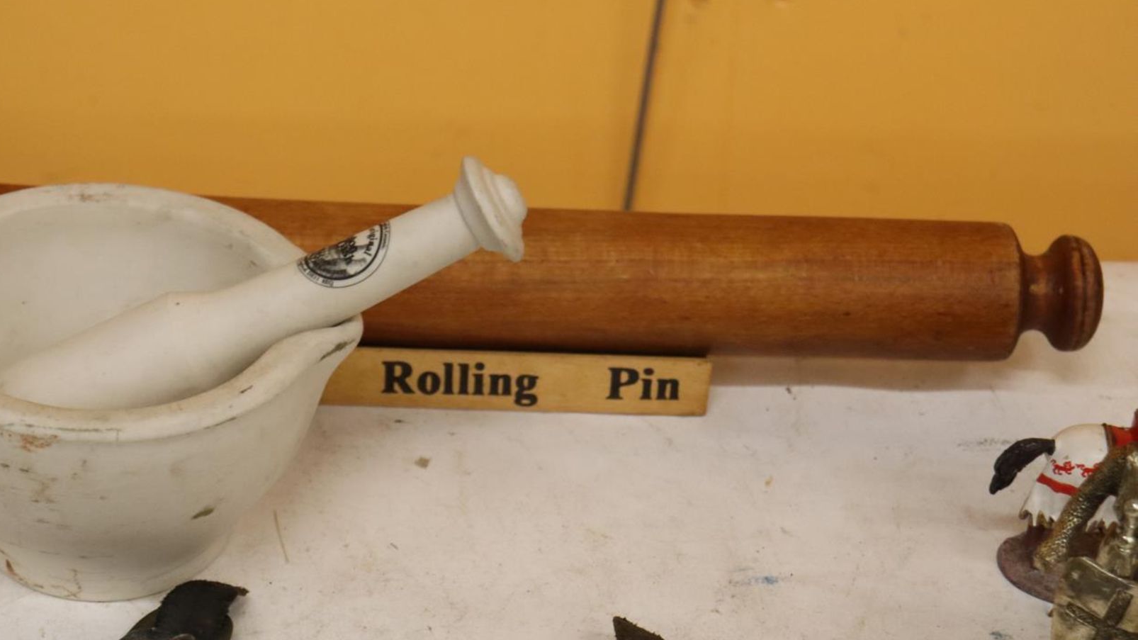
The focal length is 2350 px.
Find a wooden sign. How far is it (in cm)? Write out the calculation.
Location: (519, 382)
Endpoints: (331, 379), (707, 385)
Apparent span = sqrt((707 - 331)^2 + (385 - 379)^2) = 376 px
Physical span: about 12.7 cm
Distance = focal length * physical span / apparent span = 2350 * 12.7 / 376 = 79.4 cm
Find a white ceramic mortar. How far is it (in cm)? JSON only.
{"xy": [88, 458], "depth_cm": 64.0}
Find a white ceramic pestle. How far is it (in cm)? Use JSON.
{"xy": [266, 305], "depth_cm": 67.8}
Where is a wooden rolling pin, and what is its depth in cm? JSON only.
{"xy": [627, 276], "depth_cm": 78.2}
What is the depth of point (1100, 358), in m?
0.845
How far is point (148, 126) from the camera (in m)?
0.949
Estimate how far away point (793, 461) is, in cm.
77.8
